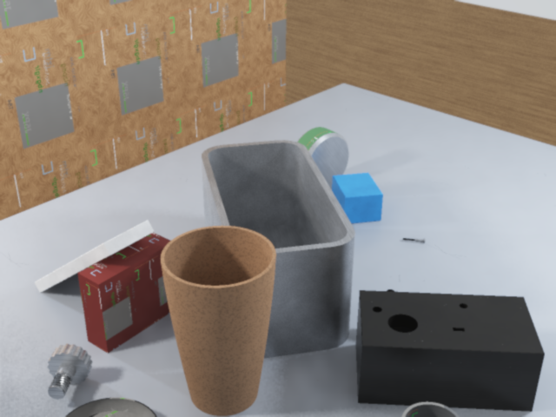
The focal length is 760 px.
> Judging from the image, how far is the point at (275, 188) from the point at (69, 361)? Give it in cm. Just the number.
34.2
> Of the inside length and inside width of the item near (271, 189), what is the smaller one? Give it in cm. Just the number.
10.8
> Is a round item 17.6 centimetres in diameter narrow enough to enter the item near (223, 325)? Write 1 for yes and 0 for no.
0
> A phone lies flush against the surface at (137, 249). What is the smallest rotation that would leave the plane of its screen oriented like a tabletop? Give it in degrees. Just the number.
0
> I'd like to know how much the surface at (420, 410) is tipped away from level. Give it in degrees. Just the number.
89
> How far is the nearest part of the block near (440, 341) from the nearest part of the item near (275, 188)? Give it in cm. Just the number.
1.1
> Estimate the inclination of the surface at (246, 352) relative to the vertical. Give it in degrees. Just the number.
7
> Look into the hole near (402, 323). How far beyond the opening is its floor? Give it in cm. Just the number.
1.4
